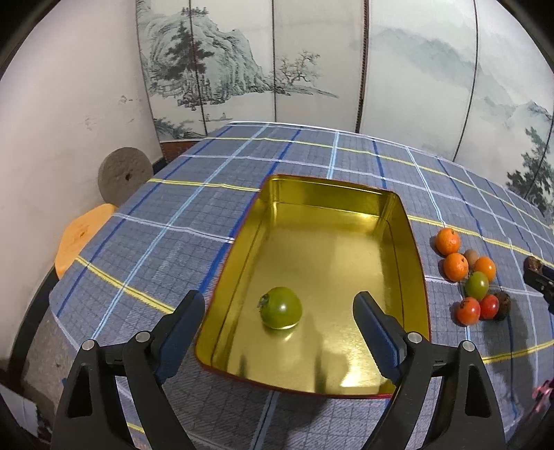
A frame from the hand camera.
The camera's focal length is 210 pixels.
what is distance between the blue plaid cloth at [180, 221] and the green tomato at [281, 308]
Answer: The Euclidean distance from the blue plaid cloth at [180, 221] to the green tomato at [281, 308] measures 20.5 centimeters.
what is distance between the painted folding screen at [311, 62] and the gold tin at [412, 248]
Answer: The Euclidean distance from the painted folding screen at [311, 62] to the gold tin at [412, 248] measures 95.6 centimeters.
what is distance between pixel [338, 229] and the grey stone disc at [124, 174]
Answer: The Euclidean distance from pixel [338, 229] to the grey stone disc at [124, 174] measures 151.3 centimeters.
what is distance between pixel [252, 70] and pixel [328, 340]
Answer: The Euclidean distance from pixel [252, 70] to pixel [328, 340] measures 123.1 centimeters.
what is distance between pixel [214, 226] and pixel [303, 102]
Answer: The Euclidean distance from pixel [214, 226] to pixel [303, 102] measures 91.3 centimeters.
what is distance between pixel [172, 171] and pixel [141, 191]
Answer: The Euclidean distance from pixel [172, 171] to pixel [141, 191] measures 8.0 centimeters.
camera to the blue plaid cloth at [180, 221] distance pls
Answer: From where the picture was taken, the blue plaid cloth at [180, 221] is about 28.7 centimeters away.
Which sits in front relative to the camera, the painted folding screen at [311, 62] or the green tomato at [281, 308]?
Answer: When the painted folding screen at [311, 62] and the green tomato at [281, 308] are compared by distance to the camera, the closer is the green tomato.
